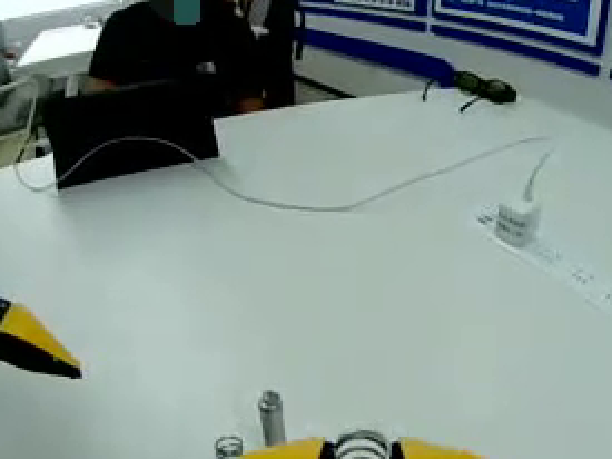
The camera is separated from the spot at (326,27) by 383.5 cm.
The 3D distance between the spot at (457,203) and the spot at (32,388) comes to 45.7 cm.
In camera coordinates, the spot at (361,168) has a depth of 59.2 cm.
